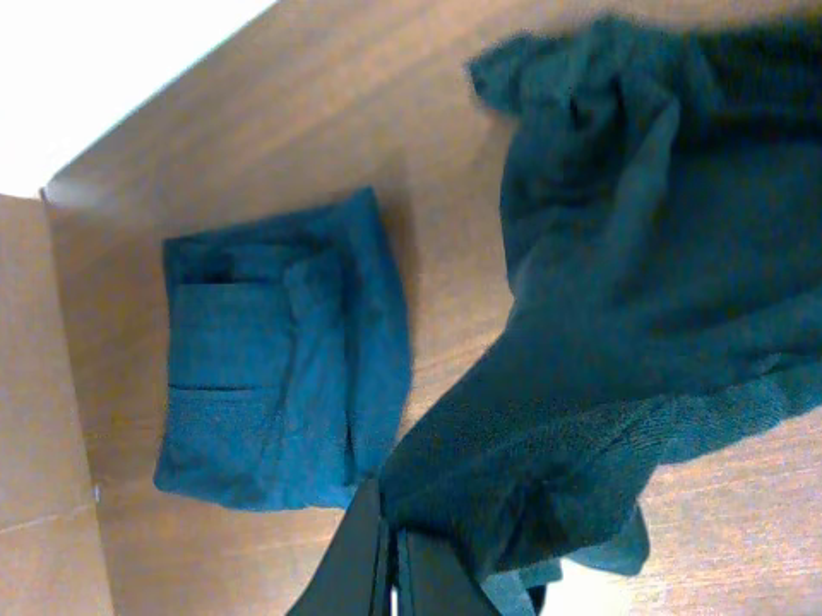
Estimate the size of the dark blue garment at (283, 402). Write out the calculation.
Actual size ~ 26.2 cm
Endpoints: (279, 508), (292, 214)
Apparent size = sqrt((292 - 279)**2 + (508 - 214)**2) = 294 px
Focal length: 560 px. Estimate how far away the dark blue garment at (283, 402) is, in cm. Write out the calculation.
Distance = focal length * actual size / apparent size = 560 * 26.2 / 294 = 49.9 cm
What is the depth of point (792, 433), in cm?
33.8
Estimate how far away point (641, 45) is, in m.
0.36
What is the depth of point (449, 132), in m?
0.46
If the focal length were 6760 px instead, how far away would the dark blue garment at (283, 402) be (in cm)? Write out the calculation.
Distance = focal length * actual size / apparent size = 6760 * 26.2 / 294 = 602.4 cm
